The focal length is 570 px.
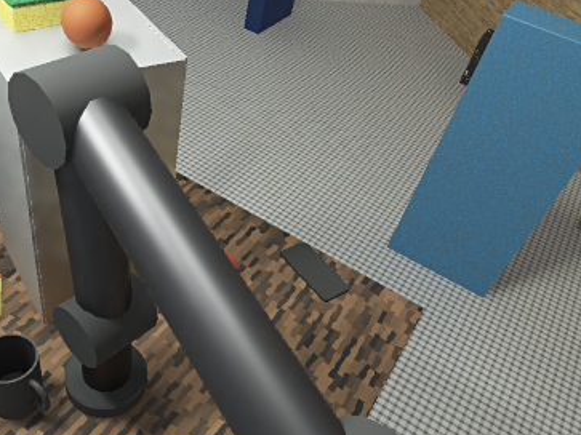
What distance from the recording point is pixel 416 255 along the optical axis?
2468 millimetres

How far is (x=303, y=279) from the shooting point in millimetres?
1197

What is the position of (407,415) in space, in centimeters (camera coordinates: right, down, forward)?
(38.5, 66.1, 193.1)

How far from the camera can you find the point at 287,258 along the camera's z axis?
122.6cm

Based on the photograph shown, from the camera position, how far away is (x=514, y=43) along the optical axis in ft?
6.18

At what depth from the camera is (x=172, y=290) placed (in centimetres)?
47.7

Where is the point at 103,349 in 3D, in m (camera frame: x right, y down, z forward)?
(-0.255, 0.181, 0.751)

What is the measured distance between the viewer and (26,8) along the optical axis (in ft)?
2.45

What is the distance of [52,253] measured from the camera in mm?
872

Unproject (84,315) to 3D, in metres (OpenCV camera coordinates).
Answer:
(-0.278, 0.133, 0.741)

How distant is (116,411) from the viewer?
2.859ft

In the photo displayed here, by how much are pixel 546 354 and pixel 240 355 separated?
6.990 ft

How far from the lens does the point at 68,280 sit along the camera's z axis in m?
0.94
